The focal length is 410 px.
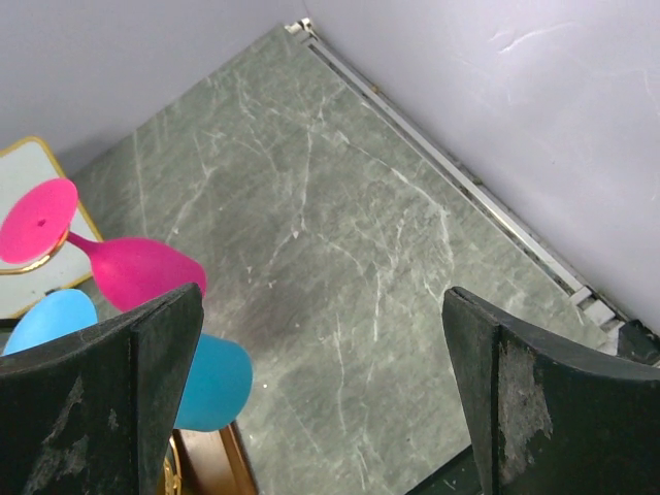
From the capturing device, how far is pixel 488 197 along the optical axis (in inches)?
19.77

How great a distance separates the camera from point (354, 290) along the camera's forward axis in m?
0.489

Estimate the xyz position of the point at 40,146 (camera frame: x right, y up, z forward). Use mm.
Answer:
(-418, 138, 565)

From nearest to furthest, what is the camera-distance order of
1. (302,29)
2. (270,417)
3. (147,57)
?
(270,417)
(147,57)
(302,29)

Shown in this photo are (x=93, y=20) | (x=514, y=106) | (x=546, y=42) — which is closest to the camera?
(x=546, y=42)

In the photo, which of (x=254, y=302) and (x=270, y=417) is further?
(x=254, y=302)

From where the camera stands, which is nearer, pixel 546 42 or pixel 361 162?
pixel 546 42

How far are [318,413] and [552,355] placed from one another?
0.408 meters

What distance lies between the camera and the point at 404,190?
52.4 centimetres

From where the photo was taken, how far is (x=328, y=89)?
0.630 meters

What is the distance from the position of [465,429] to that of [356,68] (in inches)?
21.61

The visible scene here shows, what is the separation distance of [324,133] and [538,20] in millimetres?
353

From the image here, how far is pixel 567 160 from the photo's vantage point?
35.7 cm

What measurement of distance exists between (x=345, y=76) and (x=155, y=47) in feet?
1.008

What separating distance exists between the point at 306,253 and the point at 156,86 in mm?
420

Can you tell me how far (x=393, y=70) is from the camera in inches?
21.92

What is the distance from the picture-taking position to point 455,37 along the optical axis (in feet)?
1.258

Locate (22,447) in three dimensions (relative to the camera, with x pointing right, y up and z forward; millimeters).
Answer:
(-48, -31, 62)

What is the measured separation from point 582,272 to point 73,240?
1.640 ft

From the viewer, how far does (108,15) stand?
572 millimetres

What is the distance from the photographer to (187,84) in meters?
0.715

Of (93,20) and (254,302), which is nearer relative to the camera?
(254,302)

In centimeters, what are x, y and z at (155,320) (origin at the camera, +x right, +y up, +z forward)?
(-5.0, -2.1, 11.1)
